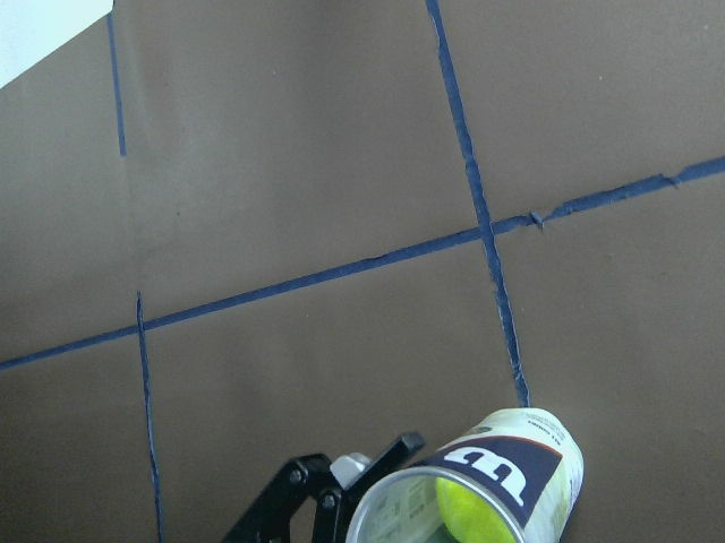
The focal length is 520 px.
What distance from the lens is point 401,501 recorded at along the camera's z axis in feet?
0.784

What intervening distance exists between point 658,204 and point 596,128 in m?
0.070

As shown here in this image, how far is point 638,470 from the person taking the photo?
0.350 meters

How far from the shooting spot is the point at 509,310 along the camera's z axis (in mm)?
399

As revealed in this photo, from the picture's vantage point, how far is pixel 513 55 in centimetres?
41.2

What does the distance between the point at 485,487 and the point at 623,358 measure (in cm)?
19.2

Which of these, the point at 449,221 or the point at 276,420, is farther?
the point at 276,420

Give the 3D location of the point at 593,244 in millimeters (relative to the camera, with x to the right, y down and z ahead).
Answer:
(164, -18, 375)

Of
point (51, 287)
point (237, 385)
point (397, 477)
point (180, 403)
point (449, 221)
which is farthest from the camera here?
point (51, 287)

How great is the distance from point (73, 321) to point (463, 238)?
50.2 cm

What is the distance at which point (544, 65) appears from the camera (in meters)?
0.401

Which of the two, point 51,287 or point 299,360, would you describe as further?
point 51,287

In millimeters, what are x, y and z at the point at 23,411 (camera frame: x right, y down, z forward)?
(-445, 185, 682)

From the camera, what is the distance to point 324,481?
0.235m

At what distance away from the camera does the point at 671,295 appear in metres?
0.350

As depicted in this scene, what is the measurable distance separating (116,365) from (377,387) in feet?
1.105

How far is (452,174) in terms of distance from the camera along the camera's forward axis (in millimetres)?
429

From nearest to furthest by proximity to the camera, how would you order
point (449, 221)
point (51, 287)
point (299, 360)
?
1. point (449, 221)
2. point (299, 360)
3. point (51, 287)

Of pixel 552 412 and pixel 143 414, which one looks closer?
pixel 552 412

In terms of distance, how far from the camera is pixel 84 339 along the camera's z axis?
0.634 metres

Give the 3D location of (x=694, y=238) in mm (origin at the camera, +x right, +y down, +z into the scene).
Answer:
(219, -21, 346)

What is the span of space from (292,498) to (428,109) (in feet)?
1.082

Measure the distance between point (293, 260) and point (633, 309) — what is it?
28.9cm
